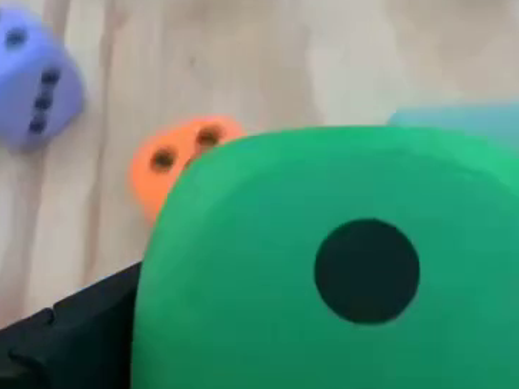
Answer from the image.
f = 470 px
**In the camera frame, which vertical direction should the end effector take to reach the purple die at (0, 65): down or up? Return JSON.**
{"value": "up"}

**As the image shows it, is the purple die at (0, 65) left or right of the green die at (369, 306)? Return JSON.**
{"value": "left"}

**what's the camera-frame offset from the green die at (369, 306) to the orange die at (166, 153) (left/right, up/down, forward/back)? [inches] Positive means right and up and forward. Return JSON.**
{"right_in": -4.0, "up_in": 1.6, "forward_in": 9.4}

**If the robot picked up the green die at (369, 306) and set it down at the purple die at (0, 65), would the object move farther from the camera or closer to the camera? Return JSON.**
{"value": "farther"}

